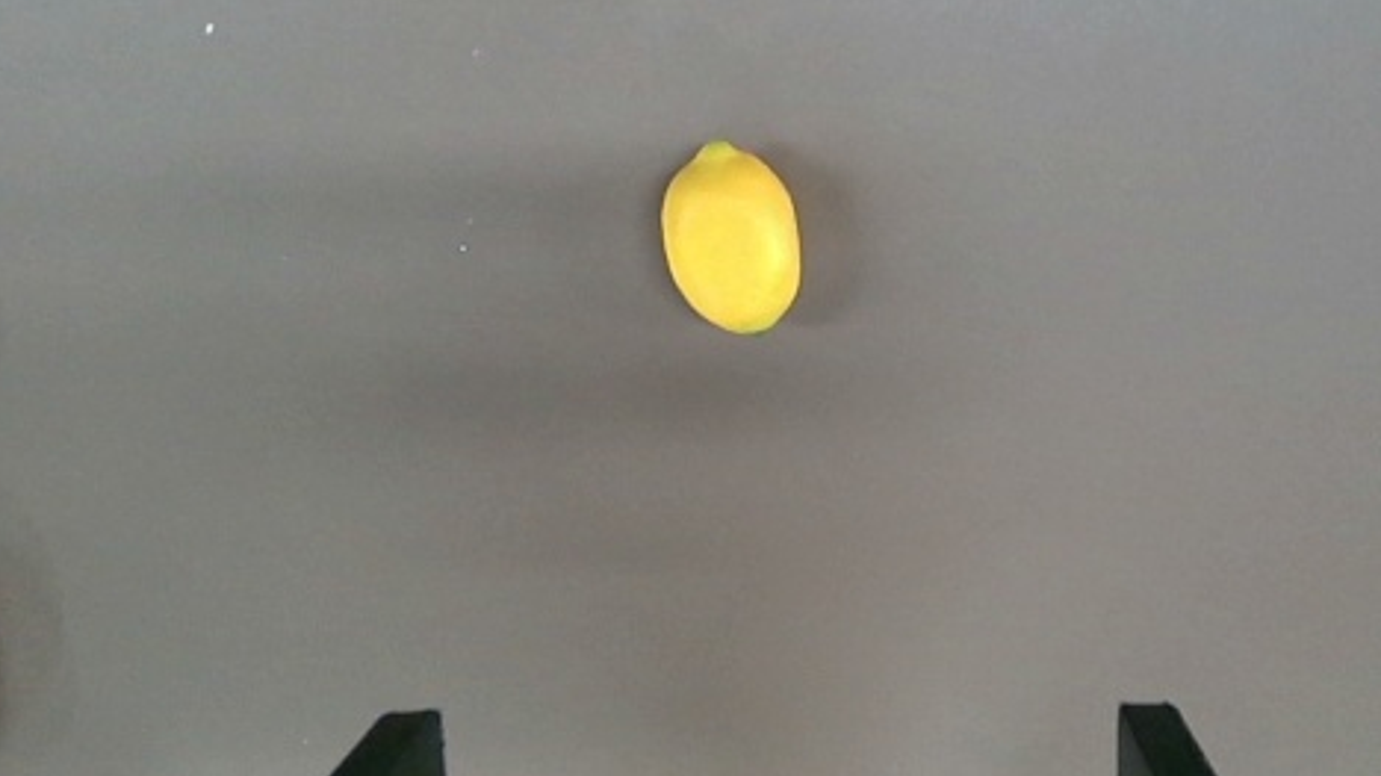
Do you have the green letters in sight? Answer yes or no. no
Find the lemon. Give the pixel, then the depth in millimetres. <733, 234>, 511 millimeters
